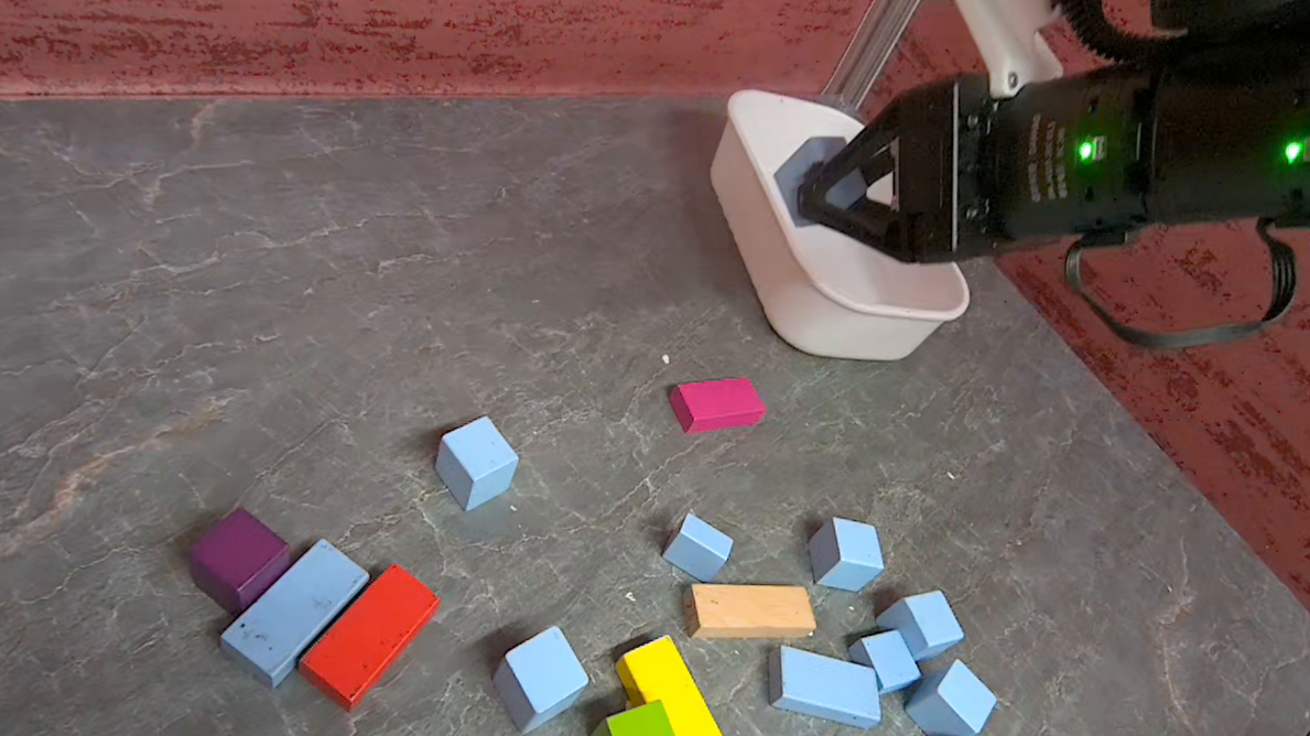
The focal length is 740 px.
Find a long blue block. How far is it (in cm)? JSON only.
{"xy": [830, 689], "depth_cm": 40.5}
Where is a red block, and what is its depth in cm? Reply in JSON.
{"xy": [367, 638], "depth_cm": 33.5}
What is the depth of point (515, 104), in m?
0.63
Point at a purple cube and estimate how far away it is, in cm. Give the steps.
Position in the image: (242, 555)
Edges: (207, 529), (266, 589)
Size in the image = sqrt((266 - 207)^2 + (589 - 529)^2) = 84 px
Physical size: about 3.5 cm
Depth = focal length * physical size / size in the image = 740 * 3.5 / 84 = 30.8 cm
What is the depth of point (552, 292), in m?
0.52
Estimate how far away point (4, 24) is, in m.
0.44
